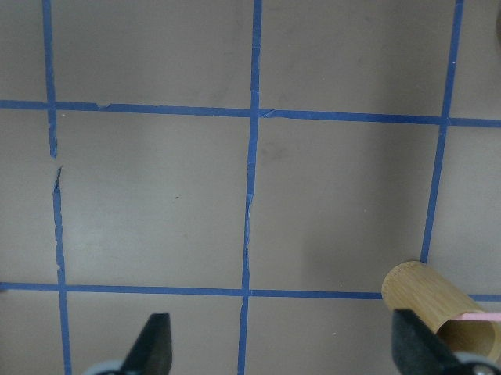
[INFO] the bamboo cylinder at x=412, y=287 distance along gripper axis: 10.6in
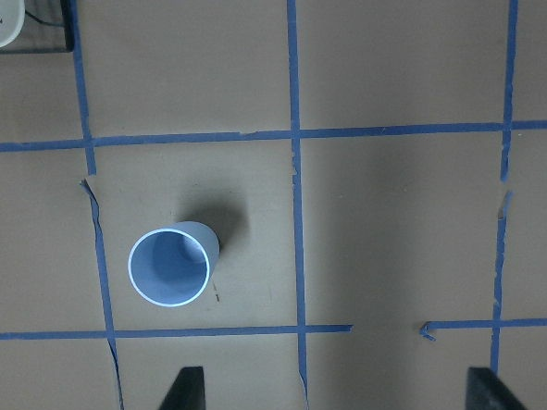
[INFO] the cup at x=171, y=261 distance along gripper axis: 13.5in
